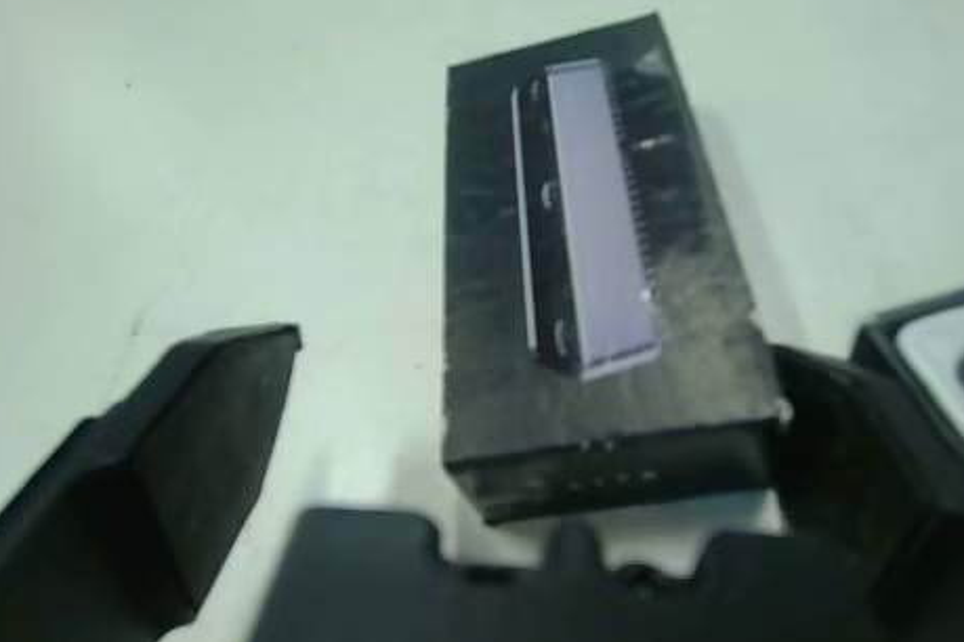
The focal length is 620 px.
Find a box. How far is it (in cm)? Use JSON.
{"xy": [610, 380], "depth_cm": 10.8}
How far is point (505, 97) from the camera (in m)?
0.152
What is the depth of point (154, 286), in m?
0.186
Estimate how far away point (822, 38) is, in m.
0.171
